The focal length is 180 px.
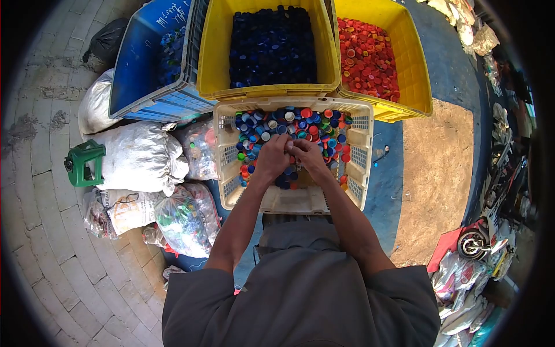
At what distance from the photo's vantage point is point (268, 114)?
587mm

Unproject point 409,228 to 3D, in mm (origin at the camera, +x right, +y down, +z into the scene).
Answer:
(1324, 513, 1257)

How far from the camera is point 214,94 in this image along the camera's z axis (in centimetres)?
45.6

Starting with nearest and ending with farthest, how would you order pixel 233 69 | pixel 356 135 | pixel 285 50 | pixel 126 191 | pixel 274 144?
pixel 274 144 < pixel 356 135 < pixel 285 50 < pixel 233 69 < pixel 126 191

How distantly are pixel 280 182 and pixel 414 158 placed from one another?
1.337 meters

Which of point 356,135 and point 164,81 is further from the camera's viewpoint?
point 164,81

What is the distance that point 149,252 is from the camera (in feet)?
4.516

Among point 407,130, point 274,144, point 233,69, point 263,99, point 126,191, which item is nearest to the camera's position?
point 274,144

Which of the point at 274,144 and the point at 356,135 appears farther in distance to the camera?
the point at 356,135

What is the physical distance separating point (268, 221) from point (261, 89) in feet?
1.395

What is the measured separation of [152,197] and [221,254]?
1149 mm

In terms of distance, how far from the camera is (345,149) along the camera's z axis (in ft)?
2.060

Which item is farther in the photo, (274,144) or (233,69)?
(233,69)

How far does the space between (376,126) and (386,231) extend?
0.904 metres

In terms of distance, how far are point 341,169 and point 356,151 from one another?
122 mm

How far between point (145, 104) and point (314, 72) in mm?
668

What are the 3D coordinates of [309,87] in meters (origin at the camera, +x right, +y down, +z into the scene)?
(0.104, -0.238, 0.434)

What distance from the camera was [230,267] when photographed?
1.091 ft

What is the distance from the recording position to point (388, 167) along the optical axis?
1.224 metres

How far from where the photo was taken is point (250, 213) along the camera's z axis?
0.399m

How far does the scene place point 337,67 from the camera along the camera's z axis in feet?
1.356

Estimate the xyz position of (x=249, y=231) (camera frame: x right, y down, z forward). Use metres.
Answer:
(-0.053, 0.136, 0.402)

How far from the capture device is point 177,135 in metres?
1.071
